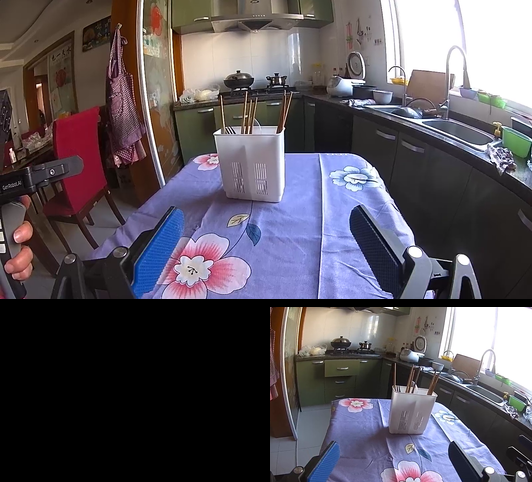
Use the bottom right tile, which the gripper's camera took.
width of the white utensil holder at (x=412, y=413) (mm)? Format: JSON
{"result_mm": 141}
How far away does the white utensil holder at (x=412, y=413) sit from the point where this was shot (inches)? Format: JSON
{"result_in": 16.9}
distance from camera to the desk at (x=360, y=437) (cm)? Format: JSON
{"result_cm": 41.7}
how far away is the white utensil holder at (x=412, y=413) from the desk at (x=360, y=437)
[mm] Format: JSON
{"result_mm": 187}
